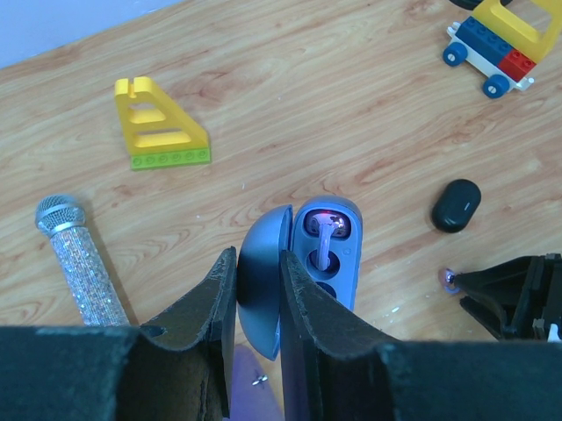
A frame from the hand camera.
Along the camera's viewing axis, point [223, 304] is 3.6 in out.
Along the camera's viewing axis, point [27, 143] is 18.4 in out.
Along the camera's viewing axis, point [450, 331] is 16.0 in out.
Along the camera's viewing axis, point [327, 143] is 18.4 in out.
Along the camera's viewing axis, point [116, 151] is 18.3 in out.
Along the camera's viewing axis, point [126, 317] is 15.4 in out.
